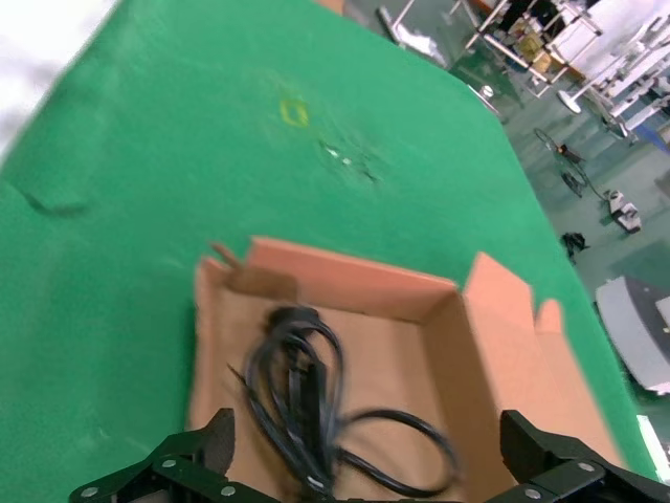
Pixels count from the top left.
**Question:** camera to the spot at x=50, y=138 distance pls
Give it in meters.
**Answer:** 0.256 meters.

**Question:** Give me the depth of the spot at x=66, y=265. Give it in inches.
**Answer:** 9.4 inches.

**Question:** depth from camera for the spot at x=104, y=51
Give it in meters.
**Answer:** 0.313 meters.

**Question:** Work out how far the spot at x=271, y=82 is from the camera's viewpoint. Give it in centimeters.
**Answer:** 45.7 centimeters.

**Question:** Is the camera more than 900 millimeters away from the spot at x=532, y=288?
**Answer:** Nope.

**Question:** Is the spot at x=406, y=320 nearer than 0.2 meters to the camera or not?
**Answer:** Nope.

